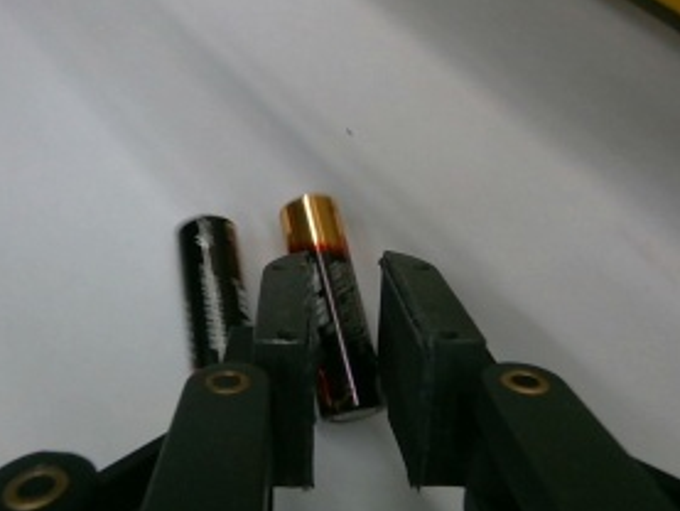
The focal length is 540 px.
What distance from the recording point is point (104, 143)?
141 millimetres

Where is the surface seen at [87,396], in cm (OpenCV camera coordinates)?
(-5.5, 3.1, 11.2)

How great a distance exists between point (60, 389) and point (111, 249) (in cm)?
3.5

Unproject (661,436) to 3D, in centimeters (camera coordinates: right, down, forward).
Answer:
(6.6, 3.7, 11.3)

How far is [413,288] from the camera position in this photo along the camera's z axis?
8.7cm

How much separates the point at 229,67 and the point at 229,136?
25 millimetres

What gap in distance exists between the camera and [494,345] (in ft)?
0.396

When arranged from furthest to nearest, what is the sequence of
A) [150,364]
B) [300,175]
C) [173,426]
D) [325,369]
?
1. [300,175]
2. [150,364]
3. [325,369]
4. [173,426]

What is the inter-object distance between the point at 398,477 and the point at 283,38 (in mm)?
126

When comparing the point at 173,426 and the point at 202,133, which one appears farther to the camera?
the point at 202,133

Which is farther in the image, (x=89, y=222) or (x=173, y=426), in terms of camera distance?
(x=89, y=222)

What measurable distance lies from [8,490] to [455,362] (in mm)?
55

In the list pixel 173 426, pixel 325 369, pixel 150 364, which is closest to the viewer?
pixel 173 426

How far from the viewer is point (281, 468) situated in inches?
2.97

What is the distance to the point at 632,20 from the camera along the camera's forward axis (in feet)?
0.548

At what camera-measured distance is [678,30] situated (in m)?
0.166

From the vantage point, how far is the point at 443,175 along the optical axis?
0.460 ft

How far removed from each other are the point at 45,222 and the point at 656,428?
0.148 meters

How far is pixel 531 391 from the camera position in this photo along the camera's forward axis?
0.224 feet

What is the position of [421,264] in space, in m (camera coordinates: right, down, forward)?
(0.014, 0.002, 0.096)

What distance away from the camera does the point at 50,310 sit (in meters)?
0.120

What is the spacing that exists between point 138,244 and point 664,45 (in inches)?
6.26

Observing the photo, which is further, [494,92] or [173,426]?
[494,92]
